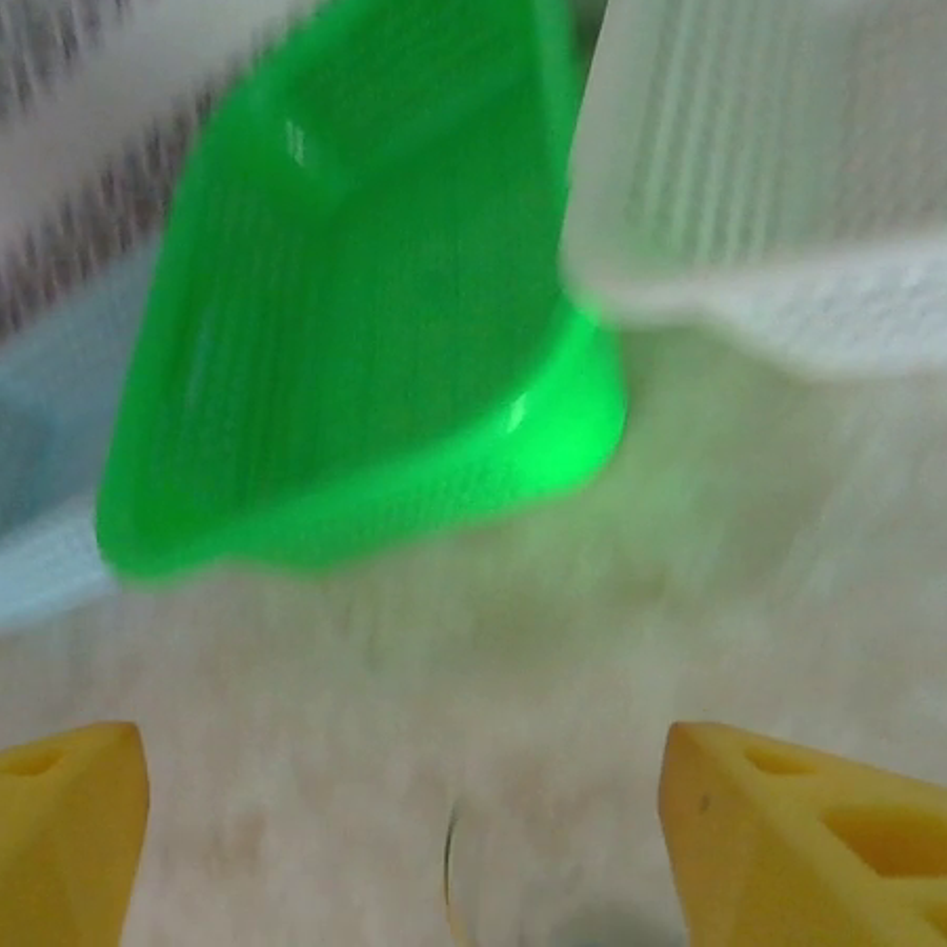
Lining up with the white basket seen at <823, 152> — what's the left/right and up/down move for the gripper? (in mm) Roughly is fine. right 167 and up 38
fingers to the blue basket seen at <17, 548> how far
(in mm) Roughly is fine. 449
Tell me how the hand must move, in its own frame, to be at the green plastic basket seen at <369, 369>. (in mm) left 16, down 88 and forward 368
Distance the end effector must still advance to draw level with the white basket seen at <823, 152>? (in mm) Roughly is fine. 272
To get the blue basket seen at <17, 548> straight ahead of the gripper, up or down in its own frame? down
